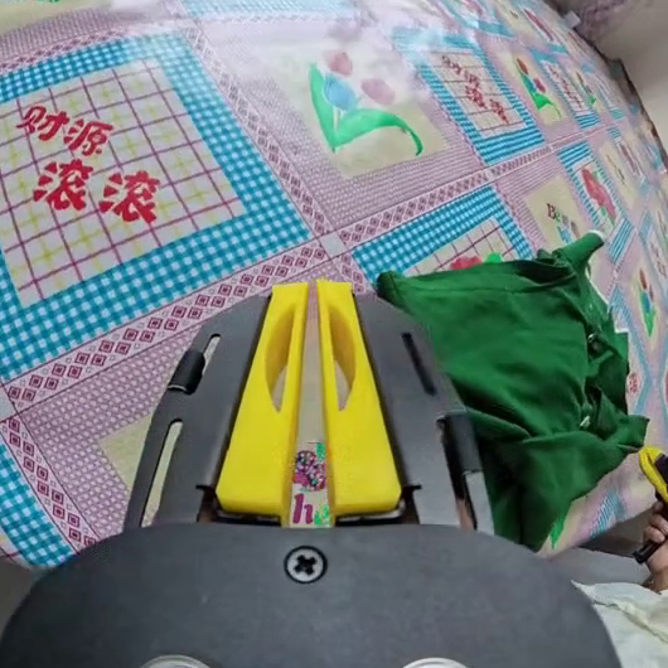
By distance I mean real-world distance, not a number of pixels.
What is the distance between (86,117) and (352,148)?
245mm

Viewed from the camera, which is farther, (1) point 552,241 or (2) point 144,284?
(1) point 552,241

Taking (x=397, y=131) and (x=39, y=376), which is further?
(x=397, y=131)

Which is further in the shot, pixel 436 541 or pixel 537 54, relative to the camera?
pixel 537 54

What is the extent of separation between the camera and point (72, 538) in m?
0.178

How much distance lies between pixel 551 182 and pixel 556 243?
0.126 metres

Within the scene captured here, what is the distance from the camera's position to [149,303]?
0.725 feet

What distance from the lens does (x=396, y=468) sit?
72mm

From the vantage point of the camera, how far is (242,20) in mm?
280

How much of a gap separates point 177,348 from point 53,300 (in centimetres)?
9.4

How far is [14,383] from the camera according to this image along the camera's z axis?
17.4cm

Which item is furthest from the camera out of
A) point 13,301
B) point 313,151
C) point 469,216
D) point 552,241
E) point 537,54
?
point 537,54

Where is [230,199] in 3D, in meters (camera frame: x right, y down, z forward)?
(-0.081, -0.104, 0.255)

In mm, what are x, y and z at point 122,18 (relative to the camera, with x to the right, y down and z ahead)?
(-210, -307, 218)

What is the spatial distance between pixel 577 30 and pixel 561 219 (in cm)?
164.9

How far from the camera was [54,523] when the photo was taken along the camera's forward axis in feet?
0.573

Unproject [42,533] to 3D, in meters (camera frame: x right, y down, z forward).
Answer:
(-0.193, 0.144, 0.169)

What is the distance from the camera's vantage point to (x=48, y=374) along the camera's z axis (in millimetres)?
186

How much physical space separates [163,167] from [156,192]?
2.3 cm

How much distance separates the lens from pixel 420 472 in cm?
7.1

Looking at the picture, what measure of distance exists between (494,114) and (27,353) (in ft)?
2.140

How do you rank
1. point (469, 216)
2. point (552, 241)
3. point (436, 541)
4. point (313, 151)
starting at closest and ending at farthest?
point (436, 541)
point (313, 151)
point (469, 216)
point (552, 241)

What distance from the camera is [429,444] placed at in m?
0.075
